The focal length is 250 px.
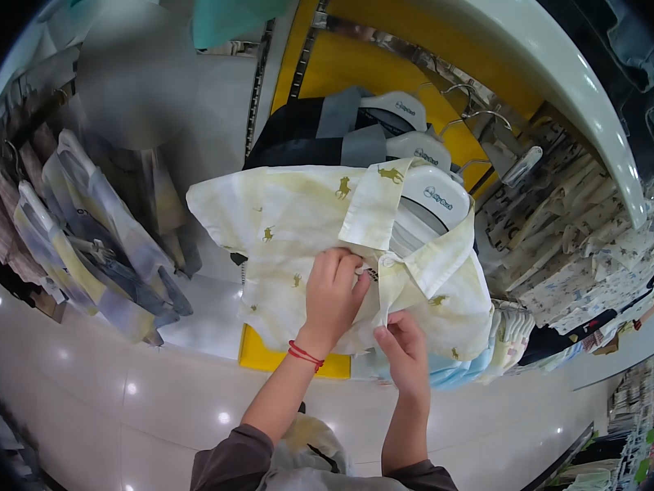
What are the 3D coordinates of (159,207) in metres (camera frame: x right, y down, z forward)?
(-0.342, -0.081, 0.429)

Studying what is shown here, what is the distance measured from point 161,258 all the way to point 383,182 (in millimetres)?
421

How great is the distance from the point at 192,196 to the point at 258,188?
3.86 inches

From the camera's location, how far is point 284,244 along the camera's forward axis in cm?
31.6

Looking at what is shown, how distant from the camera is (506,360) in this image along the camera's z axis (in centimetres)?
65.1

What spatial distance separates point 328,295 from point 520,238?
492 millimetres

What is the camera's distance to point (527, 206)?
0.46m

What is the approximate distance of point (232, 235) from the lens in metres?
0.31

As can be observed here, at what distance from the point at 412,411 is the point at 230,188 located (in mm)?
347

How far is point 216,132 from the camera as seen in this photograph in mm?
487

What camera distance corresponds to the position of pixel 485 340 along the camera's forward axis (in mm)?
297

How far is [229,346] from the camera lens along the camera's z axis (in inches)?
37.58

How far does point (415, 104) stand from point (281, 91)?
256 mm

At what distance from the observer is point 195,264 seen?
77.7cm

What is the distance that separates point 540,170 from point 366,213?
48.5 cm

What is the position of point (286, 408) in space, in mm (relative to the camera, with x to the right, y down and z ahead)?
(-57, 219, 285)

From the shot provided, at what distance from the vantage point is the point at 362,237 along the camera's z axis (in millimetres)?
252

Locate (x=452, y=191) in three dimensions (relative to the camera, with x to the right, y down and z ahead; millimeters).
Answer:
(117, -52, 211)
